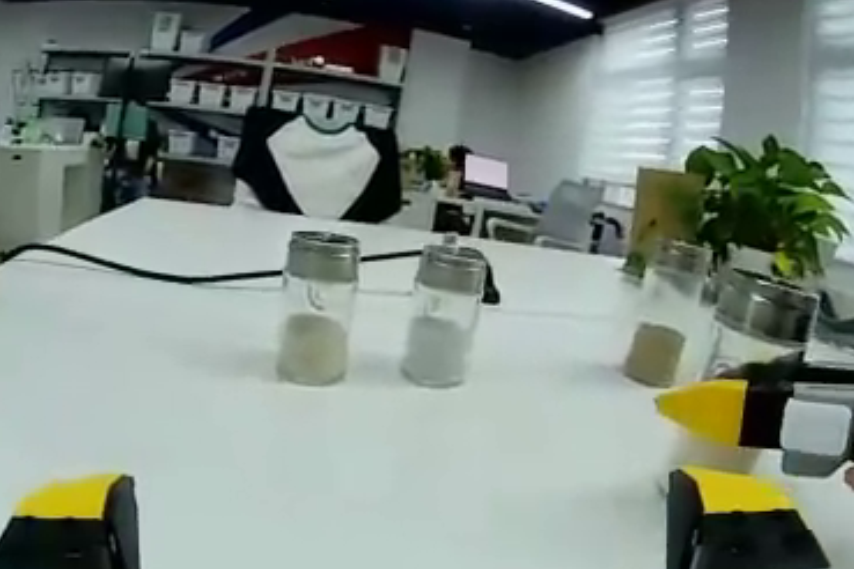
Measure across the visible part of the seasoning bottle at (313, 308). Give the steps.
Actual size ≈ 4.0 cm
Opposite edges: (285, 306), (352, 311)
Apparent size = √((352 - 285)² + (311 - 306)²) = 67 px
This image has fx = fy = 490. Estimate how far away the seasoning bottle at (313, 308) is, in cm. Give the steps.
Distance from the camera = focal length × actual size / apparent size = 490 × 4.0 / 67 = 29.3 cm
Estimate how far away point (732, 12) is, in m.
2.304
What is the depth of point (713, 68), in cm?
253.5
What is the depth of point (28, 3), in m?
3.627
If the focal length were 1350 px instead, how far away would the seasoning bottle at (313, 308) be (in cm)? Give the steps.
Distance from the camera = focal length × actual size / apparent size = 1350 × 4.0 / 67 = 80.6 cm
